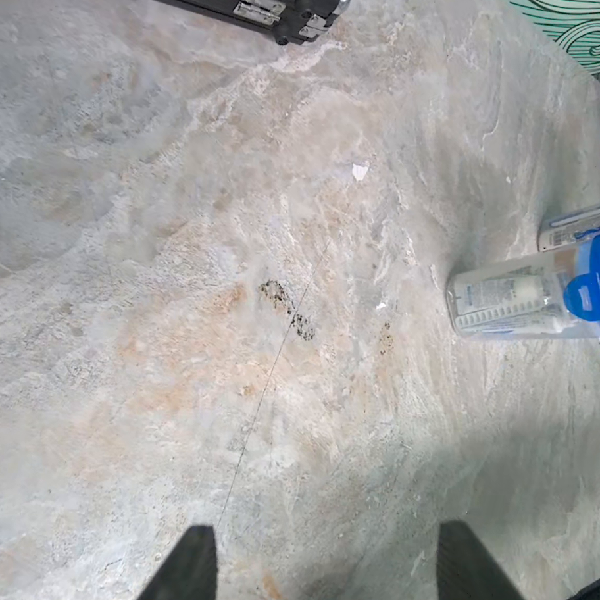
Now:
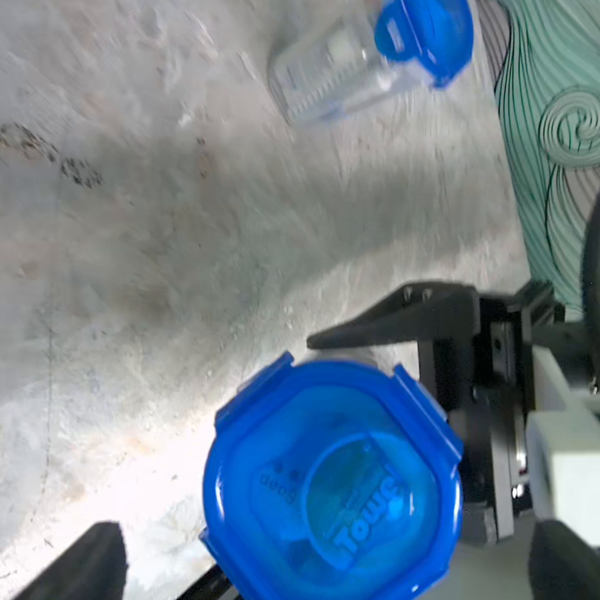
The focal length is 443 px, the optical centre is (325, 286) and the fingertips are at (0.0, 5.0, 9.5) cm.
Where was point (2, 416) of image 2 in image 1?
[189, 511]
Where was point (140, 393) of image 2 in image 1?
[285, 532]
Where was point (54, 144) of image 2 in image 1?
[294, 302]
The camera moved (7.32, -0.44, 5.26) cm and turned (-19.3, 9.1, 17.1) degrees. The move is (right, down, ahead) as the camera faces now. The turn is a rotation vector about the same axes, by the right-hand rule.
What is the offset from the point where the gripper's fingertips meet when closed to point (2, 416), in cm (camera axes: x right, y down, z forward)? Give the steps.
In image 1: (189, 511)
Lens distortion: small
Corrected for the turn = (189, 511) rotated by (19.3, -9.1, -17.1) degrees = (177, 390)
Parallax in x = 177 - 2 = 175 px
Pixels from centre = 177 - 325 = -148 px
Depth = (focal length * move right - pixels from centre * move ahead) / parallax = (443 * 7.32 - (-148) * 5.26) / 175 = (3242.76 - (-778.48)) / 175 = 4021.24 / 175 = 23.0 cm
Right of the camera ≈ -16.8 cm
Down from the camera ≈ 6.3 cm
Offset = (right, down, depth) - fingertips = (-16.8, 6.3, 23.0) - (0.0, 5.0, 9.5) = (-16.8, 1.3, 13.5) cm
Would closing now pinch that exact spot? no
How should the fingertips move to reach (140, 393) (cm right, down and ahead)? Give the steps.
In image 1: (285, 532)
Lens distortion: small
Corrected for the turn = (285, 532) rotated by (19.3, -9.1, -17.1) degrees = (268, 376)
Parallax in x = 268 - 140 = 128 px
Pixels from centre = 268 - 325 = -57 px
Depth = (focal length * move right - pixels from centre * move ahead) / parallax = (443 * 7.32 - (-57) * 5.26) / 128 = (3242.76 - (-299.82)) / 128 = 3542.58 / 128 = 27.7 cm
Right of the camera ≈ -11.6 cm
Down from the camera ≈ 6.2 cm
Offset = (right, down, depth) - fingertips = (-11.6, 6.2, 27.7) - (0.0, 5.0, 9.5) = (-11.6, 1.2, 18.2) cm
Would closing now pinch that exact spot? no
